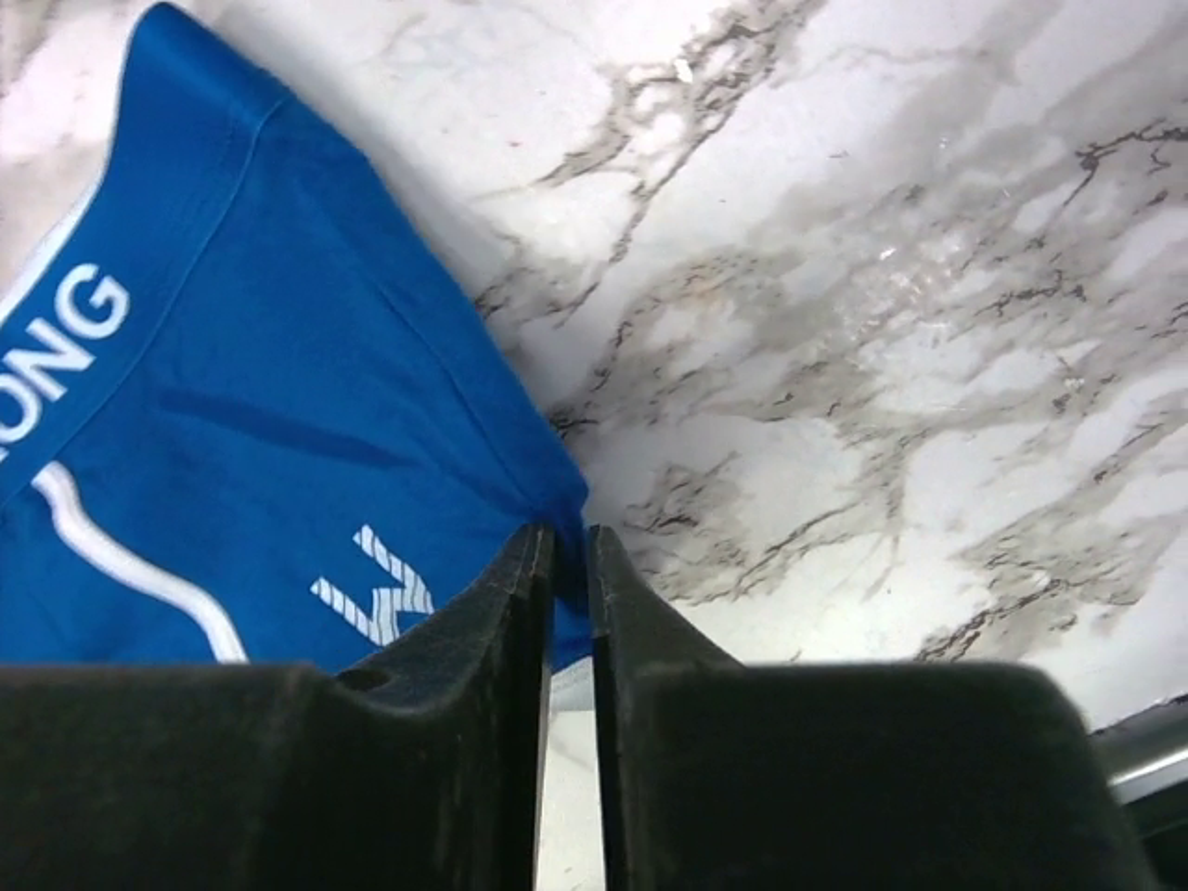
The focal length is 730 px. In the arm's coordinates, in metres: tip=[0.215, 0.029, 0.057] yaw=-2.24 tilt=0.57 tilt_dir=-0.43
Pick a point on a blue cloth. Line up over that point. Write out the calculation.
Blue cloth: pixel (273, 444)
Spot straight below the gripper: (605, 468)
Gap right in the picture ≈ -0.087 m
Gap up in the picture ≈ 0.009 m
Picture right, in the arm's axes = (cos(yaw), sin(yaw)) = (cos(-2.24), sin(-2.24)) = (-0.620, -0.784)
Picture up, in the arm's axes = (-sin(yaw), cos(yaw)) = (0.784, -0.620)
Move = gap right * picture right + gap up * picture up = -0.087 * (-0.620, -0.784) + 0.009 * (0.784, -0.620) = (0.061, 0.063) m
New position = tip + move = (0.215, 0.029) + (0.061, 0.063) = (0.276, 0.092) m
Length of the move = sqrt(0.061^2 + 0.063^2) = 0.088 m
Lined up to begin with (within 0.02 m)? 0.088 >= 0.02, so no
